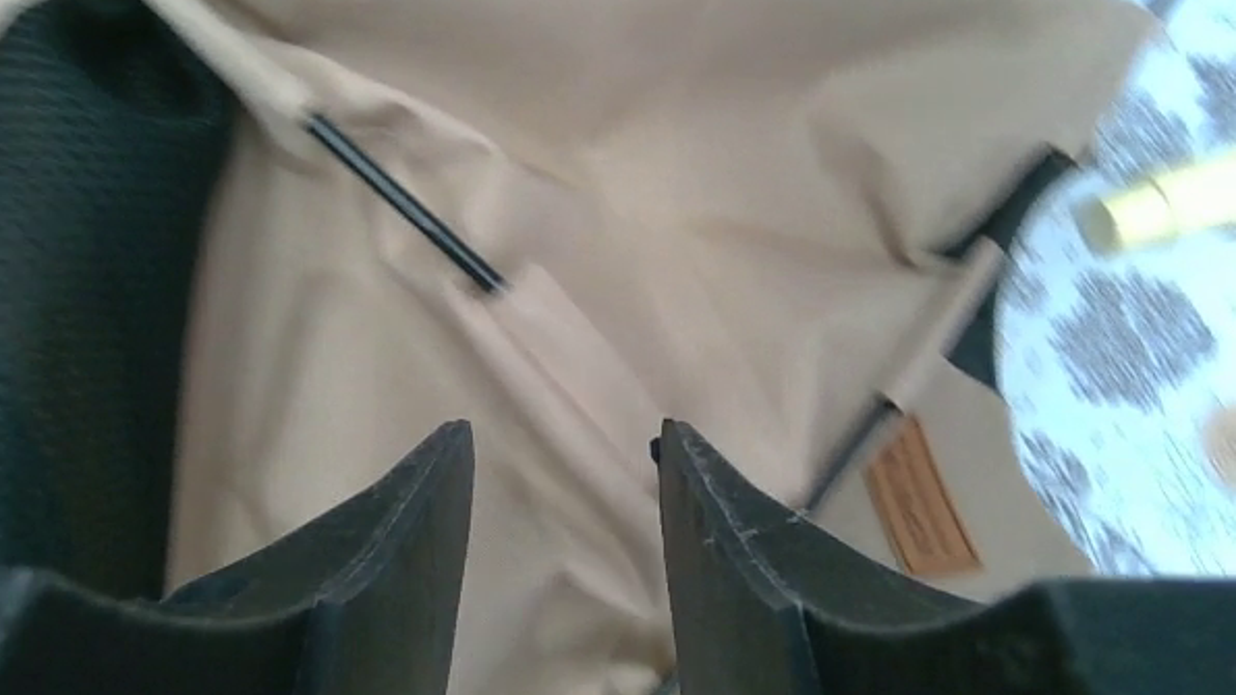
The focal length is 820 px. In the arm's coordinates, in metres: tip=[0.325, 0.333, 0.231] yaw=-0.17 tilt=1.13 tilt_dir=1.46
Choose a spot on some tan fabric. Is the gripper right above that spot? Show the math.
Tan fabric: at (704, 77)
Going straight down, the gripper lands at: (608, 479)
Error right in the picture ≈ 0.032 m
Error up in the picture ≈ 0.138 m
Picture right, in the arm's axes = (cos(yaw), sin(yaw)) = (cos(-0.17), sin(-0.17)) = (0.986, -0.169)
Picture up, in the arm's axes = (-sin(yaw), cos(yaw)) = (0.169, 0.986)
Move = error right × picture right + error up × picture up = 0.032 × (0.986, -0.169) + 0.138 × (0.169, 0.986) = (0.055, 0.131) m
New position = tip + move = (0.325, 0.333) + (0.055, 0.131) = (0.380, 0.464) m
Distance to move = √(0.055² + 0.131²) = 0.142 m
Lined up (within 0.02 m)? 0.142 ≥ 0.02, so no
